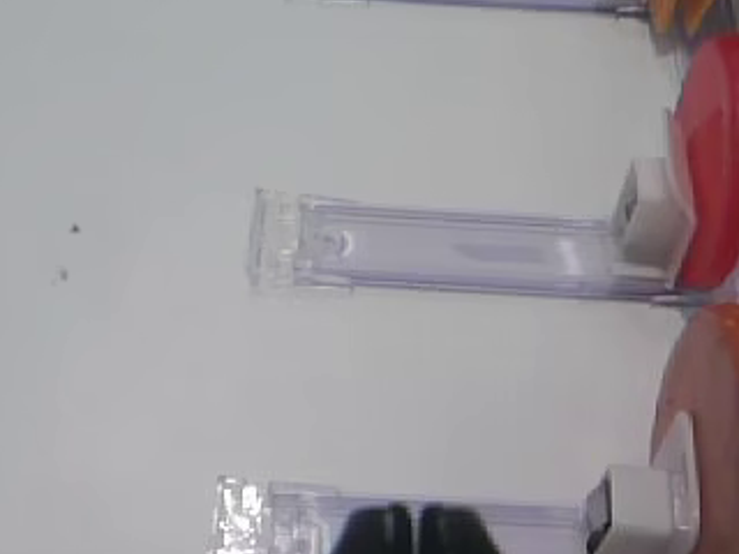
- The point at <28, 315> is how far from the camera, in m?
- The z-distance from the camera to the point at <28, 315> is 0.380 m.
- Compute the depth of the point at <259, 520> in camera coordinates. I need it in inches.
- The estimated depth of the point at <259, 520> from the camera is 13.1 in.
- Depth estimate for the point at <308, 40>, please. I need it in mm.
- In camera coordinates, the point at <308, 40> has a depth of 452 mm.
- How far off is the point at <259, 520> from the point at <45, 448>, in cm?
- A straight line from the point at <45, 448> to the point at <259, 520> would be 7.2 cm long.
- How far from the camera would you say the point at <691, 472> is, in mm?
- The camera is separated from the point at <691, 472> by 277 mm.
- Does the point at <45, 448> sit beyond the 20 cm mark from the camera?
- yes
